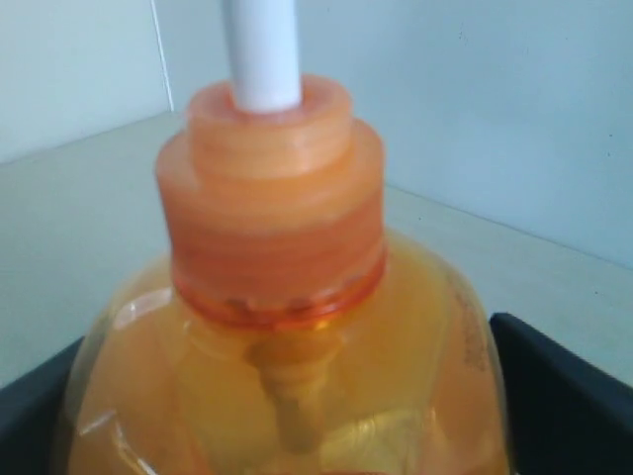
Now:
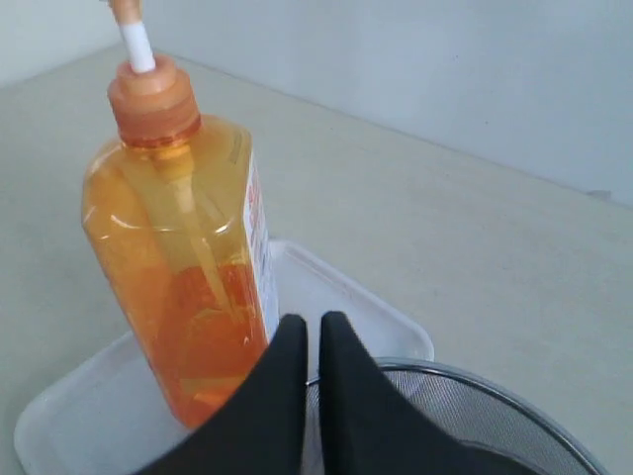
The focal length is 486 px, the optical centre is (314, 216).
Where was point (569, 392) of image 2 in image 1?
out of view
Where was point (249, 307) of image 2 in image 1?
out of view
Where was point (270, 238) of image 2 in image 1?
hidden
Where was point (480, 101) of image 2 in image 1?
[631, 185]
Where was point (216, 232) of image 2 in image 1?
out of view
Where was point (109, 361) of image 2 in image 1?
out of view
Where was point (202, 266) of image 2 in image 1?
out of view
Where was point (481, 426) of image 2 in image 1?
out of view
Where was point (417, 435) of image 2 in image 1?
on the gripper
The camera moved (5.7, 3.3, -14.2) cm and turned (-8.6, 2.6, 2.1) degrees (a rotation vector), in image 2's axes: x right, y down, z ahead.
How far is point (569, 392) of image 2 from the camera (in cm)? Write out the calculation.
Match in image 1: out of view, so can't triangulate
Estimated depth ≈ 36.1 cm
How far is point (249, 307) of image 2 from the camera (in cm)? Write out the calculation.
Match in image 1: out of view, so can't triangulate
Estimated depth ≈ 26.0 cm
